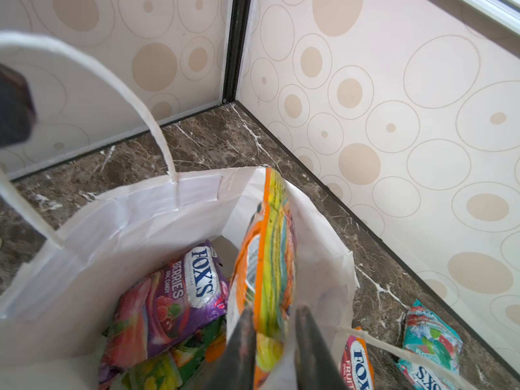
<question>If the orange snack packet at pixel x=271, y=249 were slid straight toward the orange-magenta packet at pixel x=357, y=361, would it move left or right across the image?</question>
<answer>right</answer>
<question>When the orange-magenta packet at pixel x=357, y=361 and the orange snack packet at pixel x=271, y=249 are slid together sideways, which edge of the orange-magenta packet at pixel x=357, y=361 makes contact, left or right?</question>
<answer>left</answer>
